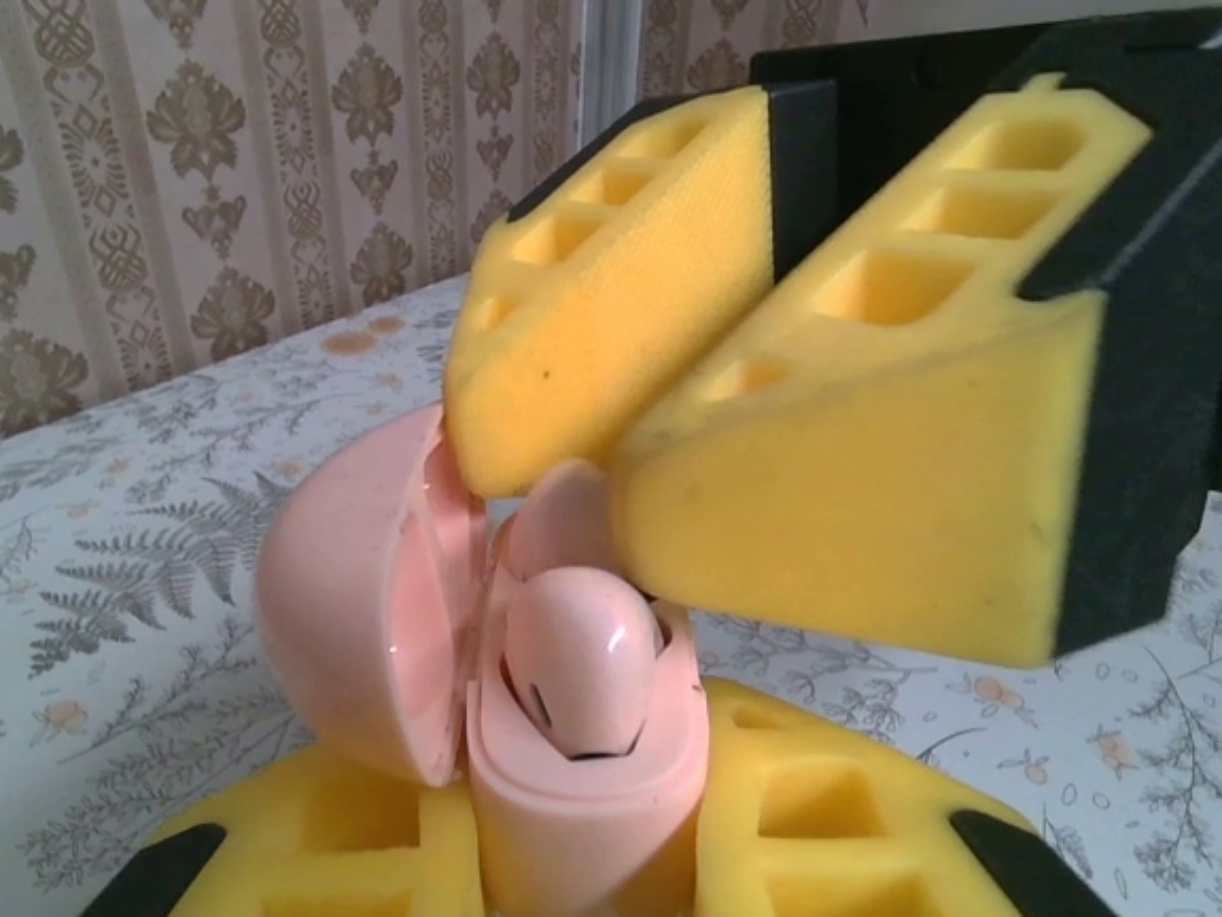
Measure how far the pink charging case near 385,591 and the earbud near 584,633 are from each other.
Roughly 0.016 meters.
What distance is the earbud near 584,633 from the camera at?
Roughly 0.065 meters.
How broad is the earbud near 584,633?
Roughly 0.013 meters.
